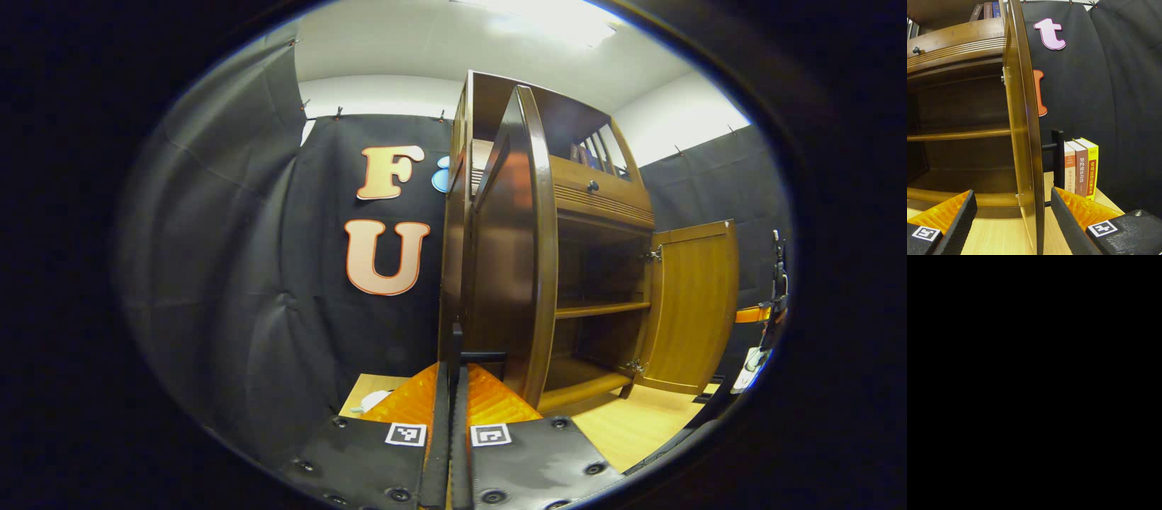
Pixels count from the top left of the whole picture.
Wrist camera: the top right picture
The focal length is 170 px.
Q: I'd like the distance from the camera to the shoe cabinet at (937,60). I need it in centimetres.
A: Maybe 39.6 centimetres.
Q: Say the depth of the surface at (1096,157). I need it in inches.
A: The surface at (1096,157) sits about 21.5 inches away.
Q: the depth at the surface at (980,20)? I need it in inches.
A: 15.9 inches or so.
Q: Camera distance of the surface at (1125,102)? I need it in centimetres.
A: Somewhere near 95.3 centimetres.
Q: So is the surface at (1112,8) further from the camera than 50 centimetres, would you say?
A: yes
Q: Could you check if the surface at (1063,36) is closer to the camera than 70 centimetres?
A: no
